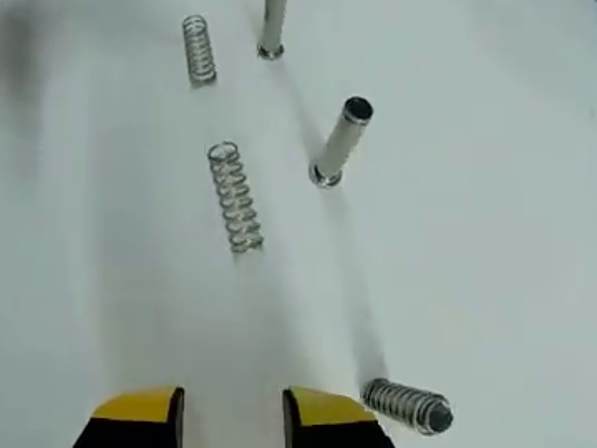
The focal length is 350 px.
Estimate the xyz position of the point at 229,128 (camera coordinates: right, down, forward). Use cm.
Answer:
(-3.6, -5.3, 18.7)

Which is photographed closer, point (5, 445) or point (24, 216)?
point (5, 445)

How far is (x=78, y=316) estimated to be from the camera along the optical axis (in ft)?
0.439

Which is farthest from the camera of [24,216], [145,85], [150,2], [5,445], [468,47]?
[468,47]

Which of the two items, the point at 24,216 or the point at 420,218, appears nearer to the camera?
the point at 24,216

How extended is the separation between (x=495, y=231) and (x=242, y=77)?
184 millimetres

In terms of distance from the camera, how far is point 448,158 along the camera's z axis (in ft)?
0.702

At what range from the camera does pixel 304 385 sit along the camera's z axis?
0.476 ft

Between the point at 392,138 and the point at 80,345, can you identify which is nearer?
the point at 80,345

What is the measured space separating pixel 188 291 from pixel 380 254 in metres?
0.096

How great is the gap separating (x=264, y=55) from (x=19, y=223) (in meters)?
0.181

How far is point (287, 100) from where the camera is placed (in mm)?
203

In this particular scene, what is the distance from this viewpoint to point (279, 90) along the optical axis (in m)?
0.205

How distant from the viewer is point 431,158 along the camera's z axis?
210 millimetres

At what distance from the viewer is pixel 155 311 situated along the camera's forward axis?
5.64 inches

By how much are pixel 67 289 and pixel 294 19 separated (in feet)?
0.788

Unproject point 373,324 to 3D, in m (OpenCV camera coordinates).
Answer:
(0.038, 0.047, 0.163)

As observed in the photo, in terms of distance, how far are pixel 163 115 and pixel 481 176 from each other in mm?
205

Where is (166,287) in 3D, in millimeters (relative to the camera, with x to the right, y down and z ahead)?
(-59, 29, 148)

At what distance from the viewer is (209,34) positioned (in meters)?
0.216

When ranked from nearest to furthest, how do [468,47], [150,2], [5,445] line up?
1. [5,445]
2. [150,2]
3. [468,47]

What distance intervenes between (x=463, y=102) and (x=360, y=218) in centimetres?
14.8

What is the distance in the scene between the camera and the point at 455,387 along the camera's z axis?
159 mm
